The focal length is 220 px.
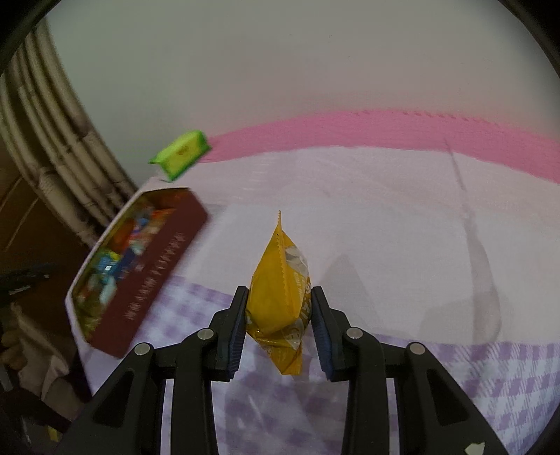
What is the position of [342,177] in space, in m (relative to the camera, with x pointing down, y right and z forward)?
(-0.073, 0.076, 0.244)

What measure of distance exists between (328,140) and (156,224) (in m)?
0.28

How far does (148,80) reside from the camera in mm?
422

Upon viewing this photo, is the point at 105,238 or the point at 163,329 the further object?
the point at 105,238

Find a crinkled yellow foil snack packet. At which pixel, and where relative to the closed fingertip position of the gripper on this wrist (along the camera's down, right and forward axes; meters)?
[280, 298], offset (-0.010, -0.001, -0.036)

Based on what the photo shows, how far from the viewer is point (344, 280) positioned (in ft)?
0.53

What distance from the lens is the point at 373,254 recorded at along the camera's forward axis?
0.17 m

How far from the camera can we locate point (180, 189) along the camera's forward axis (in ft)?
0.88

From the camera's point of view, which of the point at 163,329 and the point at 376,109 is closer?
the point at 163,329

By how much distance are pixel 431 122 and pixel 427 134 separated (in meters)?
0.06

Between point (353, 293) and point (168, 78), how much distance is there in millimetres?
651

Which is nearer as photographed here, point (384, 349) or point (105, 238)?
point (384, 349)

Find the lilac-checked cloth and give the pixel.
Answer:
[490,367]

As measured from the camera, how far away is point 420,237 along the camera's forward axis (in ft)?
0.53

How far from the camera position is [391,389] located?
0.09m

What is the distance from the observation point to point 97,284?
0.24 metres

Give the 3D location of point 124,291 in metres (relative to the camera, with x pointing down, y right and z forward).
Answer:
(0.056, -0.164, 0.182)

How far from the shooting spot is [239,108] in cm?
45.1

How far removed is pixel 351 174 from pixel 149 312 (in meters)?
0.29
